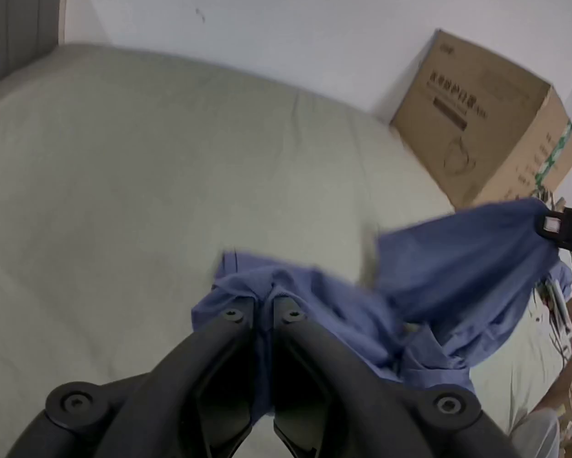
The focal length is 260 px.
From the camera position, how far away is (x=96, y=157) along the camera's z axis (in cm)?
33.7

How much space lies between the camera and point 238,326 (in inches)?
3.48

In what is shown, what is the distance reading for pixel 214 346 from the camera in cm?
7.6

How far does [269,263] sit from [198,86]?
0.570m

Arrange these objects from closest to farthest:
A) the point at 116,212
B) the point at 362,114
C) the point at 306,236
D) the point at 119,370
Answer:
1. the point at 119,370
2. the point at 116,212
3. the point at 306,236
4. the point at 362,114

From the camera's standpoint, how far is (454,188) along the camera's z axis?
74.6cm

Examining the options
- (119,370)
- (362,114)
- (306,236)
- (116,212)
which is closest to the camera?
(119,370)

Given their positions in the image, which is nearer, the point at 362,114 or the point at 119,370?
the point at 119,370

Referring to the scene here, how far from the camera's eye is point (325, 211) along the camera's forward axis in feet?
1.533

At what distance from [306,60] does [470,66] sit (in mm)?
631

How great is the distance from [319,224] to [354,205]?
4.55 inches

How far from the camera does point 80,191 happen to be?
0.954ft

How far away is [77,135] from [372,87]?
1.075 meters

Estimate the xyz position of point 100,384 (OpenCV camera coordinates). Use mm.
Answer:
(-171, 160, 181)

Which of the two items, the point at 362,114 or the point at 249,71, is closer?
the point at 249,71

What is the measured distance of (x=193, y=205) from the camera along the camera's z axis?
362 mm

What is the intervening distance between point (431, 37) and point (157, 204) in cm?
120.4

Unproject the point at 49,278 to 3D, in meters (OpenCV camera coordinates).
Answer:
(-0.264, 0.070, 0.210)

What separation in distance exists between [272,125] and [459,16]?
40.54 inches

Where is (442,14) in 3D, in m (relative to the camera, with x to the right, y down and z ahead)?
(0.694, -0.850, 0.696)

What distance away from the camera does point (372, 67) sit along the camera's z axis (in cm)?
89.2

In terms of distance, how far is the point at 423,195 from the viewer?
2.236ft

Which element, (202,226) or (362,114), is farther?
(362,114)
